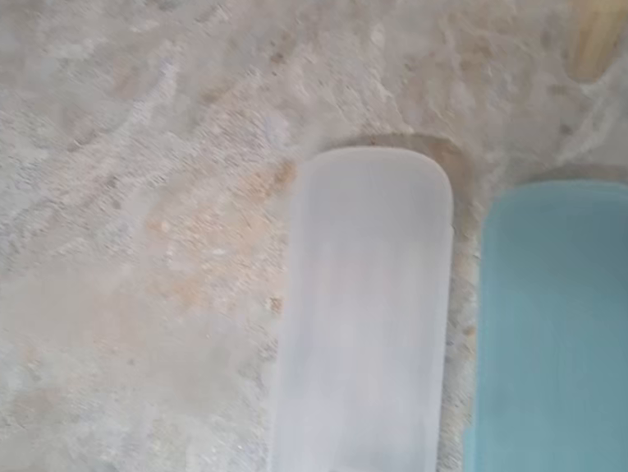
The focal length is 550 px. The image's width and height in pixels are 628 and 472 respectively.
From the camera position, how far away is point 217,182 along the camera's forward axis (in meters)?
0.299

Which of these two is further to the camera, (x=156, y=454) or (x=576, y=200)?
(x=156, y=454)

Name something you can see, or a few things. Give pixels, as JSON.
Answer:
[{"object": "frosted clear case", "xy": [362, 330]}]

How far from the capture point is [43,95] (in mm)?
345

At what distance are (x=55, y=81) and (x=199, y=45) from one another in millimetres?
99

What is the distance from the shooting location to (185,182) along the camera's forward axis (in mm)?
305

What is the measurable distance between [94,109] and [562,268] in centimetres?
26.8

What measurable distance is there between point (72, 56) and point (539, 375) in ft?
1.013

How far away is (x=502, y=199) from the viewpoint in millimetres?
237

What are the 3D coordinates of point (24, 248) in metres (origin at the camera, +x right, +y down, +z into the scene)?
(-0.172, 0.007, 0.336)

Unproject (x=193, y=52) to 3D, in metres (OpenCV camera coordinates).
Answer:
(-0.068, -0.096, 0.314)

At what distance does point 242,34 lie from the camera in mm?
305

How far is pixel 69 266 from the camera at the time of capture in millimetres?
323

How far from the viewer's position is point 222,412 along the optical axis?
282 mm

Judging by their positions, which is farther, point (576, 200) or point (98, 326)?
point (98, 326)

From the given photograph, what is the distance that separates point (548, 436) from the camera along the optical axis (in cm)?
22.8

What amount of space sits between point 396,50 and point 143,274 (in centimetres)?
17.4

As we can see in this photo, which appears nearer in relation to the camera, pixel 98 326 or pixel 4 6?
pixel 98 326
